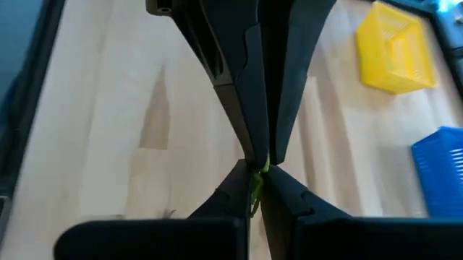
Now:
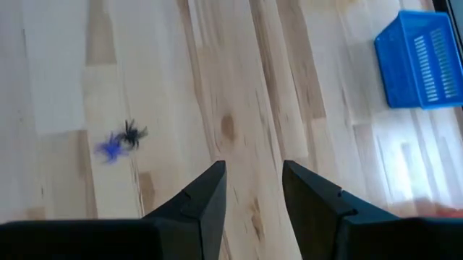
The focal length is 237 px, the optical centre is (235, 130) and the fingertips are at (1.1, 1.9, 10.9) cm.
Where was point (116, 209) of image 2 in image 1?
out of view
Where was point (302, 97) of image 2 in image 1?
[340, 199]
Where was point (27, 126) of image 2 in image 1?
[70, 203]
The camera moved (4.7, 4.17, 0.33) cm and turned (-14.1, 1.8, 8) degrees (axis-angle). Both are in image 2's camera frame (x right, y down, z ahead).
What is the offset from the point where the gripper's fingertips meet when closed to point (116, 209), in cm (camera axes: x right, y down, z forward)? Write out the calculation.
Match in image 1: out of view, so can't triangulate
Depth by eye ≈ 24.7 cm
Right of the camera ≈ -12.6 cm
Down from the camera ≈ 8.3 cm
Offset = (right, down, depth) - fingertips = (-12.6, 8.3, 24.7) - (1.1, 1.9, 10.9) = (-13.7, 6.4, 13.8) cm
Would the fingertips close on that exact spot? no
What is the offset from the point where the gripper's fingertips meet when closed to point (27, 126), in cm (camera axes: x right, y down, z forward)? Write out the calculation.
Match in image 1: (70, 203)
Lens distortion: small
With the camera's turn undone = (70, 203) rotated by (14.1, -1.8, -8) degrees = (76, 165)
Disparity in x = 76 - 27 = 49 px
Pixels from centre = 76 - 235 = -159 px
Depth = (focal length · move right - pixels from centre · move ahead) / disparity = (237 · 4.7 - (-159) · 0.33) / 49 = (1113.9 - (-52.47)) / 49 = 1166.37 / 49 = 23.8 cm
Right of the camera ≈ -21.3 cm
Down from the camera ≈ -0.4 cm
Offset = (right, down, depth) - fingertips = (-21.3, -0.4, 23.8) - (1.1, 1.9, 10.9) = (-22.4, -2.3, 12.9) cm
Would the fingertips close on that exact spot? no
